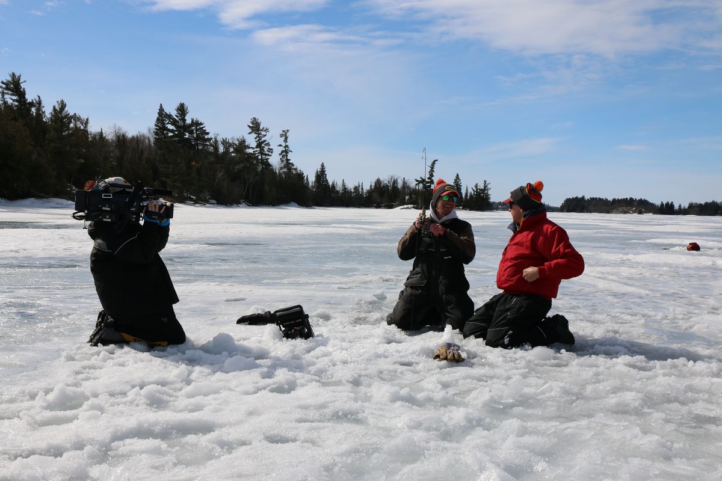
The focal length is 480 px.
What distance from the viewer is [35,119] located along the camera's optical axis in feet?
133

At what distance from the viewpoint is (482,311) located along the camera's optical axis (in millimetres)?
4363

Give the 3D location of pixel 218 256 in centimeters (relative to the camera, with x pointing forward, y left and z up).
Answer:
(1012, 302, -34)

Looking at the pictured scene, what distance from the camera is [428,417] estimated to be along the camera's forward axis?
8.87 feet

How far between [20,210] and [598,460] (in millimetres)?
32020

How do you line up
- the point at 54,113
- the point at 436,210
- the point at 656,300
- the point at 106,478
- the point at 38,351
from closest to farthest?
1. the point at 106,478
2. the point at 38,351
3. the point at 436,210
4. the point at 656,300
5. the point at 54,113

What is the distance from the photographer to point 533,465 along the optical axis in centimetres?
222

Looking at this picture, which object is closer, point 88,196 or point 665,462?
point 665,462

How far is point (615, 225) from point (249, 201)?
141ft

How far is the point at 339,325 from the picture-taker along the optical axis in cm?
477

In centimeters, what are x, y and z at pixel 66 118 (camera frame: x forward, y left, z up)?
(3950, 2432, 1011)

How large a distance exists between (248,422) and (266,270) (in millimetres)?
6010

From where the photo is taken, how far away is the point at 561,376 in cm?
345

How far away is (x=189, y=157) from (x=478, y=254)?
1943 inches

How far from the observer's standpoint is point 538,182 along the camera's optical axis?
411cm

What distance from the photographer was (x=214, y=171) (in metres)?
56.6

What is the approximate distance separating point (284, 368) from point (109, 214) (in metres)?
1.73

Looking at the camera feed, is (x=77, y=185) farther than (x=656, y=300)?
Yes

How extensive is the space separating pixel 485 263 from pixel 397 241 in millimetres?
5117

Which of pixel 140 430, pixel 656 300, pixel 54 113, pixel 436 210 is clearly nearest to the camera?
pixel 140 430

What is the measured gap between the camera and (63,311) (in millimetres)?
5117

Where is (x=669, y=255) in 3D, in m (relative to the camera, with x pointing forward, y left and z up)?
(11.44, -7.37, -0.37)

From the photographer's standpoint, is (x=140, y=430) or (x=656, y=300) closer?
(x=140, y=430)
